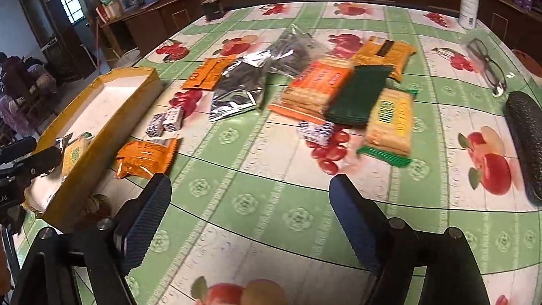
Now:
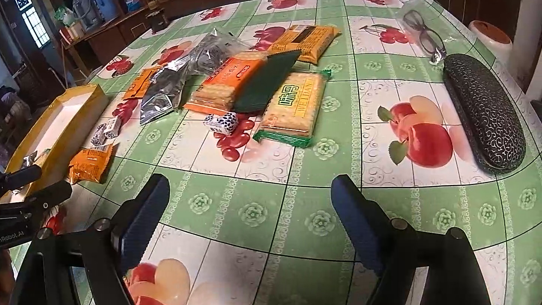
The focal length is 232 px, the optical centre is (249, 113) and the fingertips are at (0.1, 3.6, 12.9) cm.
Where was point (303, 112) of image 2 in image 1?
[403, 131]
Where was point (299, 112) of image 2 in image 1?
[399, 131]
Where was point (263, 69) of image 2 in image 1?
[353, 80]
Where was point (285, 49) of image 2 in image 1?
[372, 62]
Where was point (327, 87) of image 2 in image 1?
[413, 107]
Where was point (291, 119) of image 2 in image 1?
[393, 138]
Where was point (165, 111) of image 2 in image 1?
[243, 109]
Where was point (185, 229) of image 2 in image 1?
[280, 246]
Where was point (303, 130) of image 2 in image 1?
[405, 150]
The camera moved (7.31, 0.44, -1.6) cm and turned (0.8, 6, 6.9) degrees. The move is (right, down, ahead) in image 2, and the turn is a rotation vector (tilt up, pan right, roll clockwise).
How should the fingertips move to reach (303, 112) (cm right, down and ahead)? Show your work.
In image 1: (403, 131)
Lens distortion: too large to triangulate
Depth by eye: about 20.6 cm
Right of the camera: about 5.0 cm
Down from the camera: about -0.1 cm
From the fingertips = (right, down, depth) - fingertips = (5.0, -0.1, 20.6) - (0.1, 3.6, 12.9) = (4.9, -3.7, 7.7) cm
Between the fingers? no
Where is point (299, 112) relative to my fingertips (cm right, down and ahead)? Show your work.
In image 1: (399, 131)
Lens distortion: too large to triangulate
Depth by eye: about 20.7 cm
Right of the camera = (x - centre x) * depth / focal length = (299 - 249) * 20.7 / 232 = 4.5 cm
Down from the camera = (y - centre y) * depth / focal length = (112 - 113) * 20.7 / 232 = -0.1 cm
From the fingertips = (right, down, depth) - fingertips = (4.5, -0.1, 20.7) - (0.1, 3.6, 12.9) = (4.4, -3.7, 7.8) cm
Between the fingers? no
